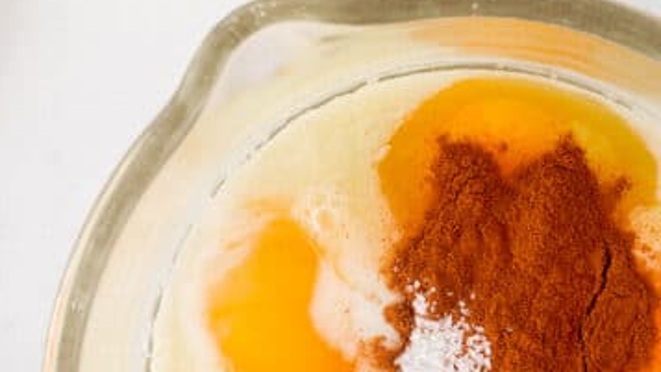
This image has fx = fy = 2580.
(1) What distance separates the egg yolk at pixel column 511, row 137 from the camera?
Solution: Around 55.7 cm
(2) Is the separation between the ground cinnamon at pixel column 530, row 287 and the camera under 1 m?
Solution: Yes
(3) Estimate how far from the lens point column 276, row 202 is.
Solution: Around 56.0 cm
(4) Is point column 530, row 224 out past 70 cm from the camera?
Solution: No
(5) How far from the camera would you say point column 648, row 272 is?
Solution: Around 55.1 cm
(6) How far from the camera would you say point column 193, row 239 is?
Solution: Around 56.1 cm
